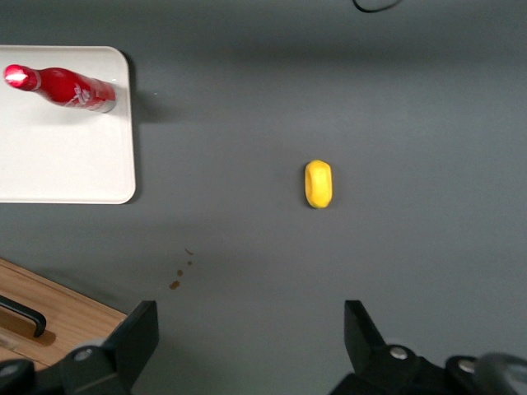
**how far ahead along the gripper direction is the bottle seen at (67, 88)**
28.5 centimeters.

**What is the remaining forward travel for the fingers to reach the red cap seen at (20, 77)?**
23.3 centimeters.

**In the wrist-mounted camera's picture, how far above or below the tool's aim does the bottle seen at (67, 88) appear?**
Up by 16.4 centimeters.

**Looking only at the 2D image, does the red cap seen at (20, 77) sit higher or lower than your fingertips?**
Higher.

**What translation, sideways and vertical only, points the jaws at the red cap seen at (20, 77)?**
Left by 27.9 centimeters, then up by 16.5 centimeters.

